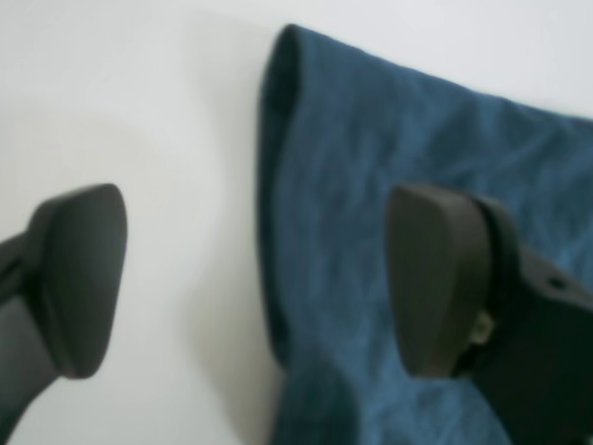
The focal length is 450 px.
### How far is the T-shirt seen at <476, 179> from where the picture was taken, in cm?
18.5 cm

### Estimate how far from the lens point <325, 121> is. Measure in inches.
6.2 in

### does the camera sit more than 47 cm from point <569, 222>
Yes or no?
no

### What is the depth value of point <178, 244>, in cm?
14.1 cm

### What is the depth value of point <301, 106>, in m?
0.153 m

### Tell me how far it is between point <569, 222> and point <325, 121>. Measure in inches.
4.9 in

